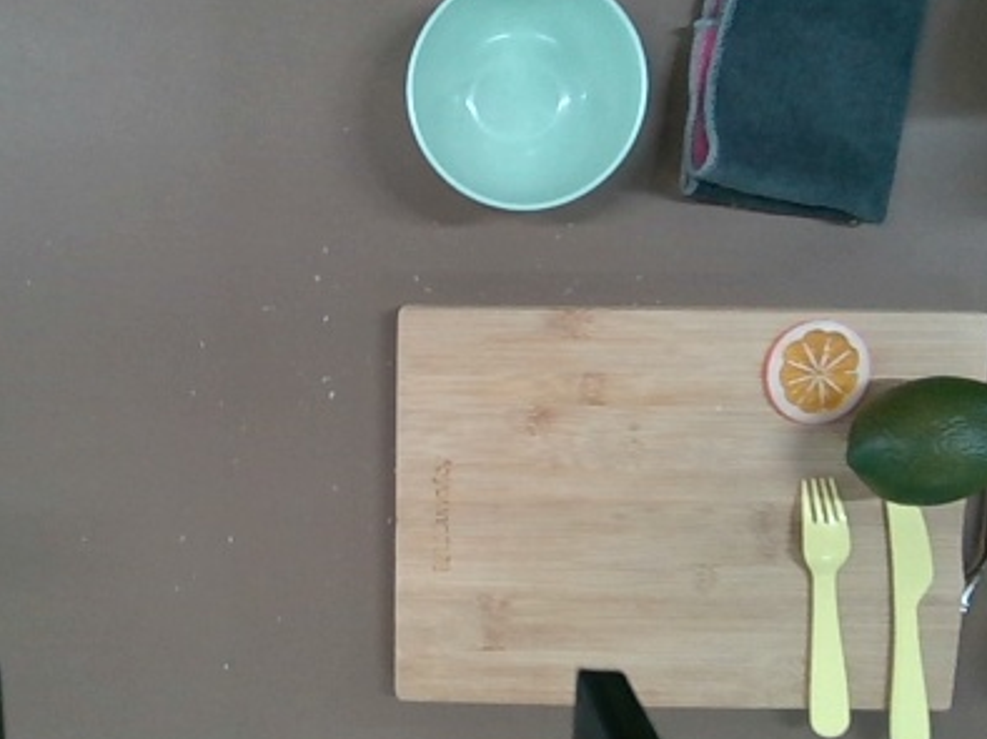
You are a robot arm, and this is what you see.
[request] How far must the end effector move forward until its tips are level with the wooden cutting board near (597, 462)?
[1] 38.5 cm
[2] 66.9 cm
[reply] [1] 38.5 cm
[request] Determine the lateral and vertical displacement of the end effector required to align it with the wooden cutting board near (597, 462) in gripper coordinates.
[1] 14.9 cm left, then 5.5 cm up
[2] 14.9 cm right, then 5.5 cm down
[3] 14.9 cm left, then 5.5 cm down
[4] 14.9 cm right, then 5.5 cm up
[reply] [2] 14.9 cm right, then 5.5 cm down
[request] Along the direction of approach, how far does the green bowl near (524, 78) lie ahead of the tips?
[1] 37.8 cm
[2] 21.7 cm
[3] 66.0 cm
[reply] [1] 37.8 cm
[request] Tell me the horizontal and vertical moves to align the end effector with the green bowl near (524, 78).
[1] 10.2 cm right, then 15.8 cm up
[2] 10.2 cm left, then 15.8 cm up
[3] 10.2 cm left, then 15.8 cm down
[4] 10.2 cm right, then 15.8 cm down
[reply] [1] 10.2 cm right, then 15.8 cm up
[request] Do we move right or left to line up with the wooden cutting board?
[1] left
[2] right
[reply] [2] right
